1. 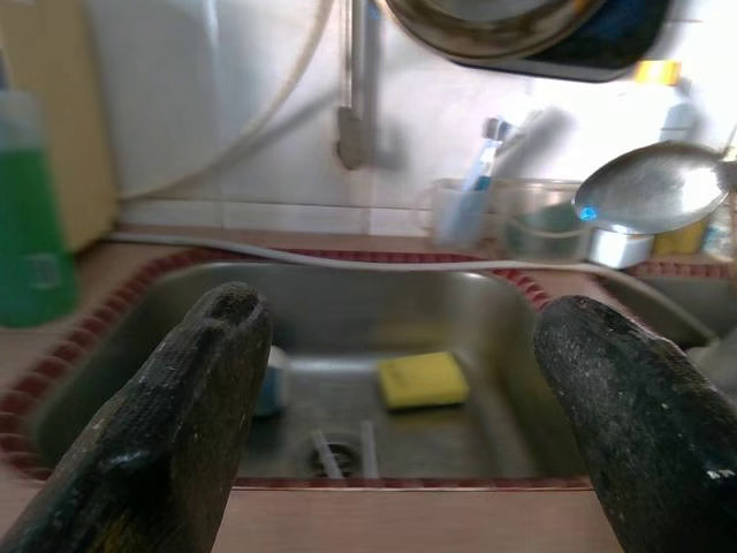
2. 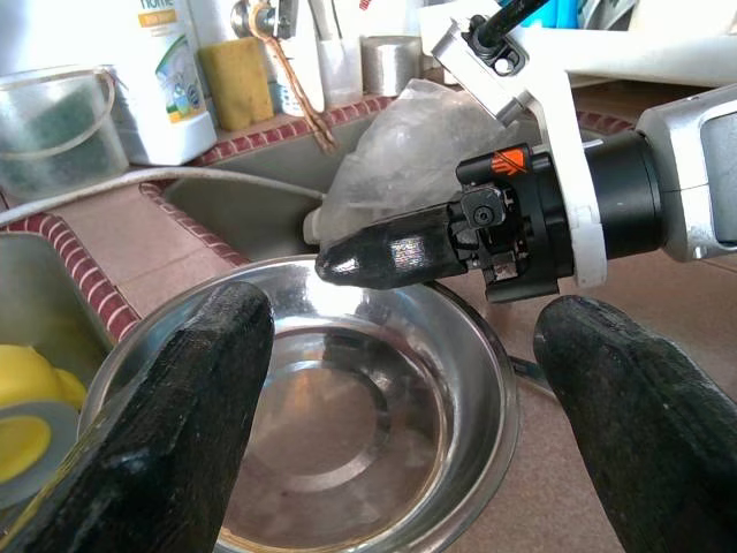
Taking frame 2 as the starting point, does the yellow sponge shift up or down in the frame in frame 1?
down

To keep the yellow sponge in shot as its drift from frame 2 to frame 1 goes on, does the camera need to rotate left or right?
right

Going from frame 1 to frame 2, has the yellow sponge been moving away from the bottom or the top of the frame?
the bottom

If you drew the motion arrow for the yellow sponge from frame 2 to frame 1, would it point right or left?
right

